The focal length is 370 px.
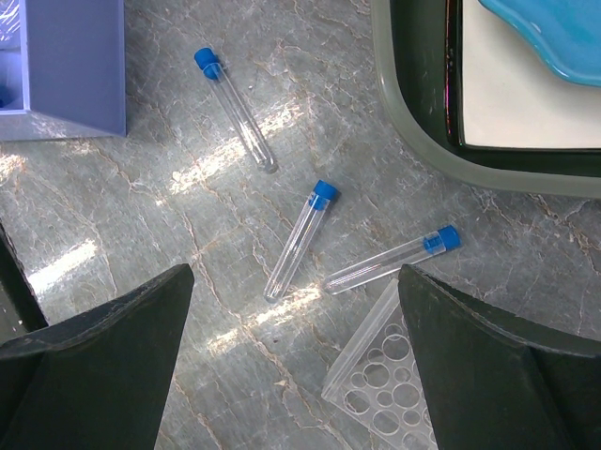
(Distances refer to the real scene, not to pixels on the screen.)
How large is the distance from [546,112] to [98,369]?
208mm

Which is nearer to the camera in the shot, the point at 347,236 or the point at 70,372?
the point at 70,372

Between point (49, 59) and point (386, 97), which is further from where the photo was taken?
point (49, 59)

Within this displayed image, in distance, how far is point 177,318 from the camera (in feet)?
0.437

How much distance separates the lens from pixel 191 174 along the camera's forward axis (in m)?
0.251

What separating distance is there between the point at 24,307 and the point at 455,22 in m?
0.354

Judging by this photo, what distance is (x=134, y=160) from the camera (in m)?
0.259

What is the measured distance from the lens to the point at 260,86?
23.8cm

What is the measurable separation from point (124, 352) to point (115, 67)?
22.6 centimetres

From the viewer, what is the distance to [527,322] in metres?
0.089

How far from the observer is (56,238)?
275 millimetres

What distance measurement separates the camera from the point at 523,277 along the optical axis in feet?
0.697

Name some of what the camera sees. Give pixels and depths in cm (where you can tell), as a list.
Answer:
- desk (189,187): 25.1 cm
- clear tube rack (380,384)

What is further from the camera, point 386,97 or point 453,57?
point 453,57

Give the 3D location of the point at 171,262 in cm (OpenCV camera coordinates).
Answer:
(-8.9, 2.6, 25.7)

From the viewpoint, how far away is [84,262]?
0.889ft

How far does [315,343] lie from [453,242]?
10.7 centimetres

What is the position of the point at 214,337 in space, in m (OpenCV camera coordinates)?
(-0.058, 0.077, 0.253)
